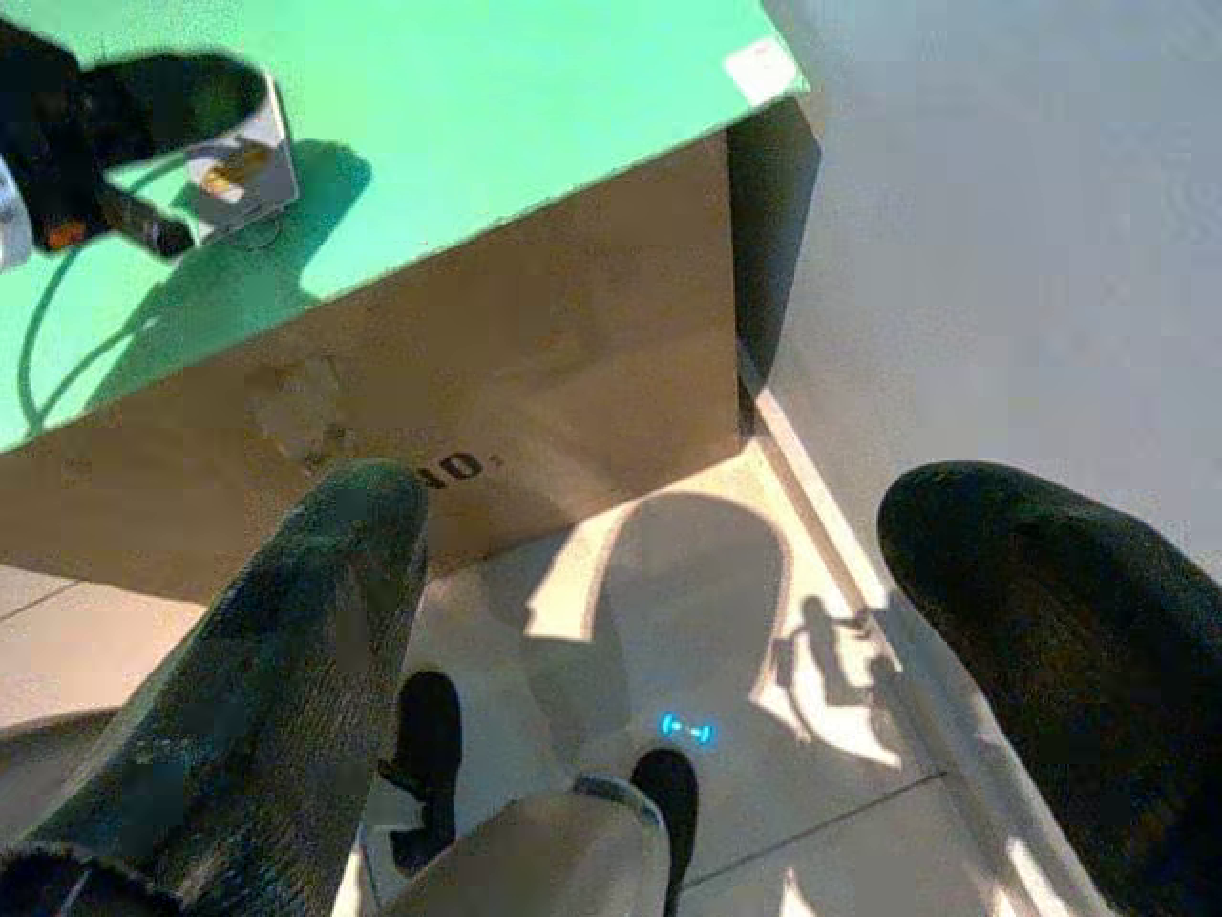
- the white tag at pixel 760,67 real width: 2.4 cm
